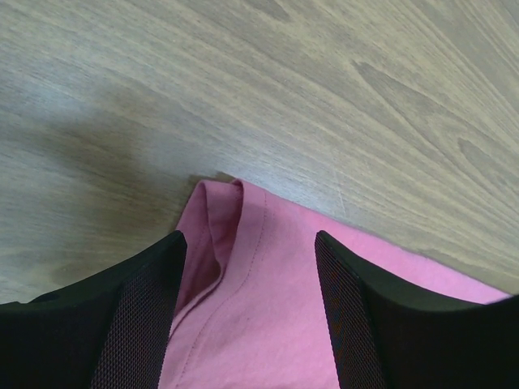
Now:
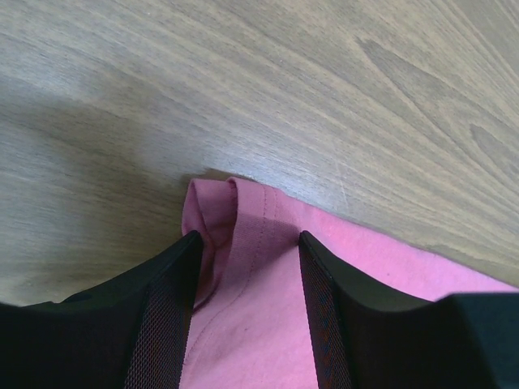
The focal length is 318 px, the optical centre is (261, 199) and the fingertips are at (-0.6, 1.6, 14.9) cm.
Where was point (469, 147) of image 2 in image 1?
[457, 159]
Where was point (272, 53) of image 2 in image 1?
[278, 74]
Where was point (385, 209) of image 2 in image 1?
[379, 214]
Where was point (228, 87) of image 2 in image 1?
[239, 103]
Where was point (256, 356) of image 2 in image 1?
[258, 346]
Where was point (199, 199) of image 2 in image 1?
[207, 198]
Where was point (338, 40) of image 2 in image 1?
[336, 63]
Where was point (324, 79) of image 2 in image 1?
[323, 97]
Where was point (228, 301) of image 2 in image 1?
[232, 290]
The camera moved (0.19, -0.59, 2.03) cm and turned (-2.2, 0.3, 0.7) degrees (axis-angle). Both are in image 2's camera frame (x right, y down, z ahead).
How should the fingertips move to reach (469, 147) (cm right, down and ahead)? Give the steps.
In image 1: (457, 159)
Lens distortion: small
With the camera's turn undone = (457, 159) rotated by (2.2, -0.3, -0.7) degrees = (455, 144)
Disparity in x = 455 - 469 = -14 px
Pixels from centre = 455 - 261 = 194 px
Depth = (focal length * move right - pixels from centre * move ahead) / disparity = (318 * 0.19 - 194 * 2.03) / (-14) = (60.42 - 393.82) / (-14) = -333.4 / (-14) = 23.8 cm
Right of the camera ~ 15.7 cm
Down from the camera ~ -3.9 cm
Offset = (right, down, depth) - fingertips = (15.7, -3.9, 23.8) - (-0.6, 1.6, 14.9) = (16.3, -5.5, 8.9) cm
If I closed now, would that point be between the fingertips? no
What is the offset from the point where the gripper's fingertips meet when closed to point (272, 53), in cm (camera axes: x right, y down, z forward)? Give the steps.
In image 1: (278, 74)
Lens distortion: small
With the camera's turn undone = (278, 74) rotated by (2.2, -0.3, -0.7) degrees = (275, 60)
Disparity in y = 60 - 53 = 7 px, too small to triangulate
Estimated depth ~ 15.4 cm
Right of the camera = (x - centre x) * depth / focal length = (272 - 261) * 15.4 / 318 = 0.5 cm
Down from the camera = (y - centre y) * depth / focal length = (53 - 199) * 15.4 / 318 = -7.1 cm
Offset = (right, down, depth) - fingertips = (0.5, -7.1, 15.4) - (-0.6, 1.6, 14.9) = (1.1, -8.7, 0.5) cm
If I closed now, would that point be between the fingertips? no
